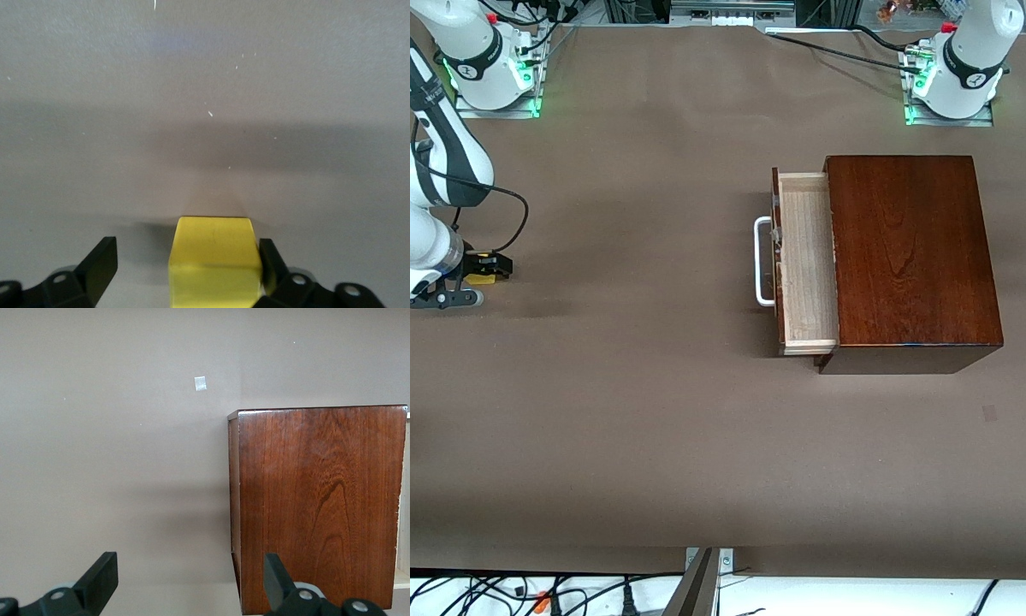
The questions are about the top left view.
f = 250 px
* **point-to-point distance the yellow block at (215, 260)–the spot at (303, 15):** 140 millimeters
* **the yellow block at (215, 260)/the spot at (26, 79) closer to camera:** The yellow block at (215, 260)
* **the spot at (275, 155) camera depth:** 157 millimeters
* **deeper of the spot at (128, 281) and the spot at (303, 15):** The spot at (128, 281)
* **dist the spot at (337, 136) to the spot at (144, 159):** 121 millimeters
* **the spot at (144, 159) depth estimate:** 159 millimeters
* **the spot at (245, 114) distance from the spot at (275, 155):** 32 millimeters
